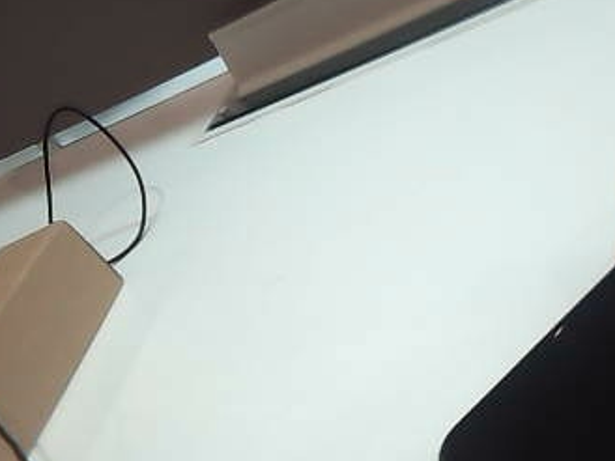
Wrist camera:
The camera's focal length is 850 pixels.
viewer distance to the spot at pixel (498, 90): 0.556 m
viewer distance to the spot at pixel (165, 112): 0.958 m
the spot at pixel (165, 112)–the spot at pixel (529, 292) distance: 0.648 m
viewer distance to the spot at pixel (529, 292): 0.382 m
